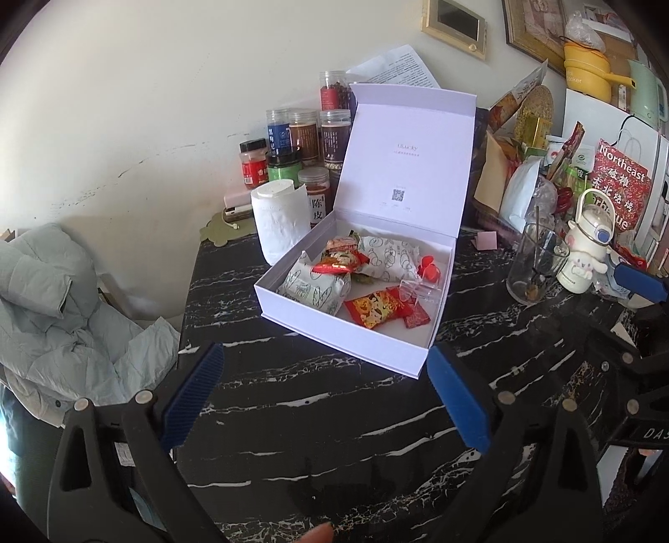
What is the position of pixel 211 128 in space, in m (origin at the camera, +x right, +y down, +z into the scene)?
(-0.263, -0.321, 0.484)

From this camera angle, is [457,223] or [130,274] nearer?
[457,223]

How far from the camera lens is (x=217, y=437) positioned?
0.708ft

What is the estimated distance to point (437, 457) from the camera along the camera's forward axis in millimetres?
188

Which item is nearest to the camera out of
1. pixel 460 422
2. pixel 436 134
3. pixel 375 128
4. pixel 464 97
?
pixel 460 422

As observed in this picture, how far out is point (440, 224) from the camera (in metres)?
0.380

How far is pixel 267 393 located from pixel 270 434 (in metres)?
0.051

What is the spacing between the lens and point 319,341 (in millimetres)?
313

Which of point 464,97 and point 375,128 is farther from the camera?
point 375,128

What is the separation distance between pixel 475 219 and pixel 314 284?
0.419 meters

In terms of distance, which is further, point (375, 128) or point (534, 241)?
point (375, 128)

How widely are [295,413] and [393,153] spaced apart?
0.416 m

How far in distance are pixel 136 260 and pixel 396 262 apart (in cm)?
71.7

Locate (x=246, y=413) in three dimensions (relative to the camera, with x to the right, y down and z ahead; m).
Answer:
(-0.088, 0.161, 0.242)

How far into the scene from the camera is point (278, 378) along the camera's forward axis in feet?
0.908

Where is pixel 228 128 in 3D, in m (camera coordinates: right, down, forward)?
(-0.224, -0.319, 0.497)

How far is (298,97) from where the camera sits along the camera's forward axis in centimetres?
49.1

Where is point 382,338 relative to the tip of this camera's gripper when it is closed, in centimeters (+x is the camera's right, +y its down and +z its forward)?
(5.7, 3.6, 11.8)

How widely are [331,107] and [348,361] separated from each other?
1.603 ft

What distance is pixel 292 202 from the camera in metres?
0.371

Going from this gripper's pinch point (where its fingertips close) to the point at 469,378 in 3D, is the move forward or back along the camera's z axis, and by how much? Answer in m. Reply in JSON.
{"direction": "back", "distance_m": 0.053}

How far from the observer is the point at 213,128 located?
48.6cm

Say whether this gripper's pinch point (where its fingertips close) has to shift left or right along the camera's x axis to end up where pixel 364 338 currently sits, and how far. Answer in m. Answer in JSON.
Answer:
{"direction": "right", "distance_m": 0.040}

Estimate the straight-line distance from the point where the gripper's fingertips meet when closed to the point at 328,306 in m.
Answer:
0.186

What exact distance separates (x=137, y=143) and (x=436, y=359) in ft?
2.291

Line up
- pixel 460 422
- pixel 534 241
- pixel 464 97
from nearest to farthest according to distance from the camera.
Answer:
pixel 460 422
pixel 534 241
pixel 464 97

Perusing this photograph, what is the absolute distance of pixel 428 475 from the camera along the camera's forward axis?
0.571ft
